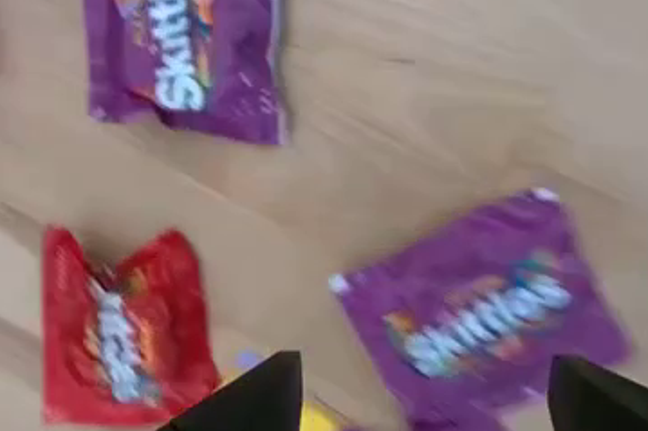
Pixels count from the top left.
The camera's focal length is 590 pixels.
How far left or right should I steer the arm to line up with the purple packet at (481, 327)? Right 2.6 cm
Distance the end effector must still advance to draw even with the purple packet at (481, 327)? About 8.3 cm
